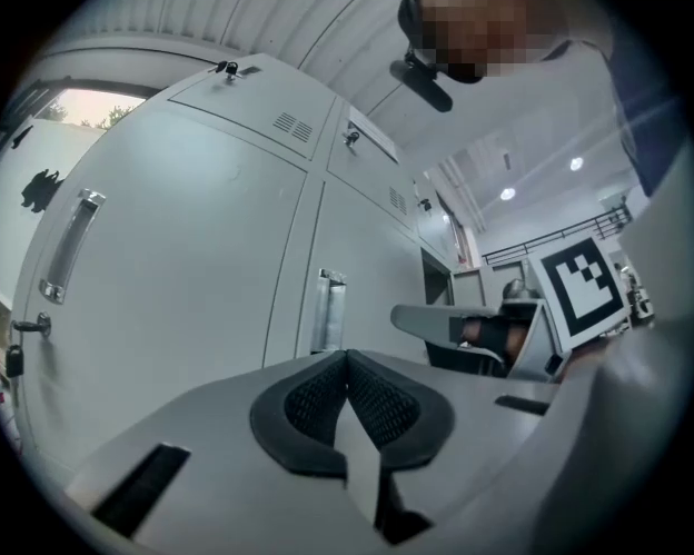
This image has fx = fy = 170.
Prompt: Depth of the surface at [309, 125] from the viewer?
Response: 25.7 centimeters

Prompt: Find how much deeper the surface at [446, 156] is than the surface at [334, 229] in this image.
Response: 96.9 centimeters

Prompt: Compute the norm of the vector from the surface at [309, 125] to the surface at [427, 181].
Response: 61.6 centimeters

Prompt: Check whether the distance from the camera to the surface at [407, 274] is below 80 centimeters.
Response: yes

